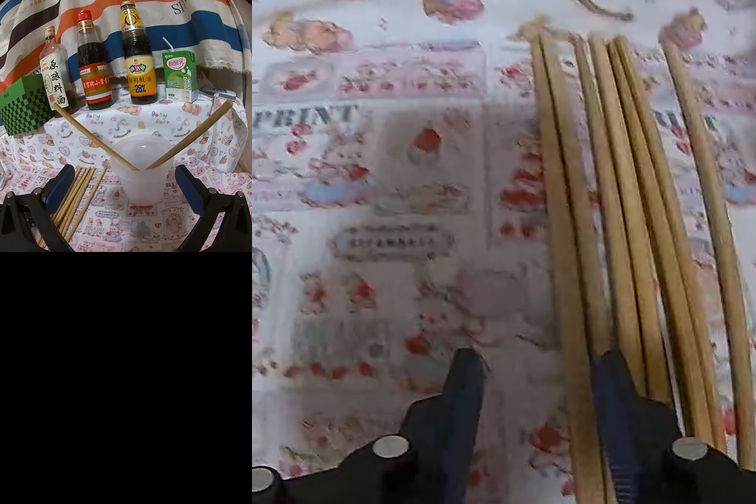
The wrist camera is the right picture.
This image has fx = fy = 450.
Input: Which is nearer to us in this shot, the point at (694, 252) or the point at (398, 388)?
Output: The point at (398, 388)
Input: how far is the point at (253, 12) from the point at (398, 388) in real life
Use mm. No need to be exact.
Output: 187 millimeters
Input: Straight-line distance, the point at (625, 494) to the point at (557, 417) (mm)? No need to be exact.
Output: 58 millimeters
